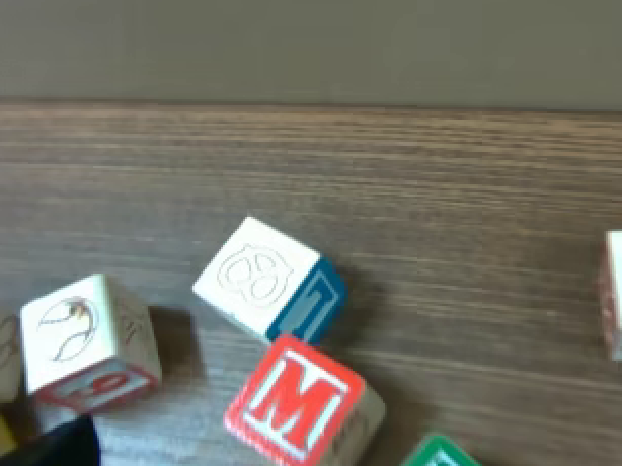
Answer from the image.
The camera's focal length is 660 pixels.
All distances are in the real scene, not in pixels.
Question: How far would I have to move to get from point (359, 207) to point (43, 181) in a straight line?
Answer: 13.8 centimeters

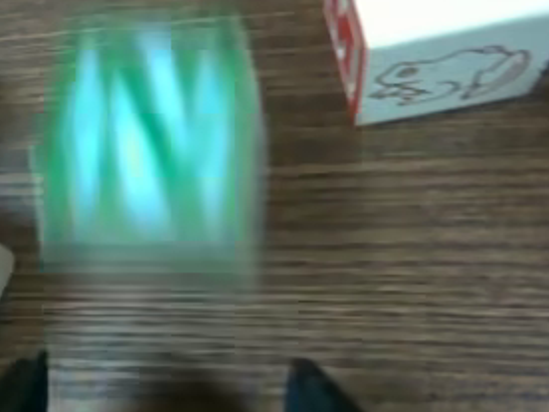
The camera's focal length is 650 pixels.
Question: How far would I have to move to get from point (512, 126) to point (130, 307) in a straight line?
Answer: 7.5 centimeters

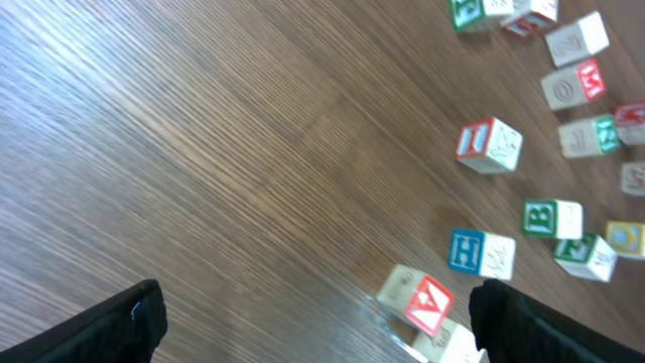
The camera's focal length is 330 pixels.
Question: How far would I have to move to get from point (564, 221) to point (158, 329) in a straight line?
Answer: 28.6 centimeters

